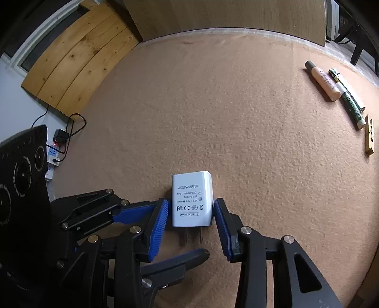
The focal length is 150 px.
In this image, the depth of pixel (171, 262) is roughly 7.3 centimetres.
Going straight from pixel (171, 262) to pixel (88, 105) covers 45.0 centimetres.
Of pixel (278, 159) and pixel (165, 76), the one with the larger depth is pixel (165, 76).
The estimated depth of pixel (300, 161) from the camera is 10.9 centimetres.
The depth of pixel (189, 210) is 11.1 centimetres.
